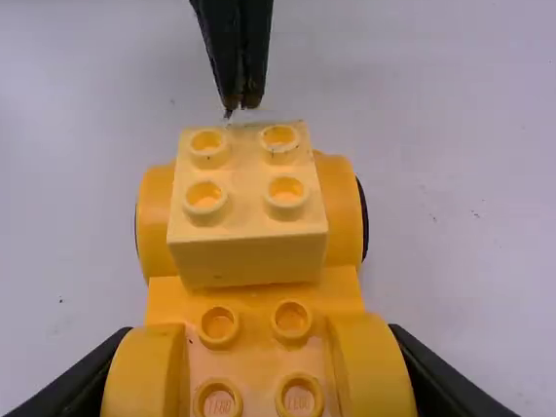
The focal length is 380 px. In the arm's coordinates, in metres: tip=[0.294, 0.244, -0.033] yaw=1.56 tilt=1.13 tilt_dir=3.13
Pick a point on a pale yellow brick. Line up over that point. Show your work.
Pale yellow brick: pixel (244, 186)
Going straight down, the gripper lands at: (263, 348)
Gap right in the picture: about -0.004 m
Gap up in the picture: about 0.024 m
Picture right, in the arm's axes = (cos(yaw), sin(yaw)) = (cos(1.56), sin(1.56)) = (0.011, 1.000)
Picture up, in the arm's axes = (-sin(yaw), cos(yaw)) = (-1.000, 0.011)
Move = gap right * picture right + gap up * picture up = -0.004 * (0.011, 1.000) + 0.024 * (-1.000, 0.011) = (-0.024, -0.004) m
New position = tip + move = (0.294, 0.244) + (-0.024, -0.004) = (0.270, 0.240) m
Distance to move = sqrt((-0.024)^2 + (-0.004)^2) = 0.024 m
Already lined up (within 0.02 m)? 0.024 >= 0.02, so no
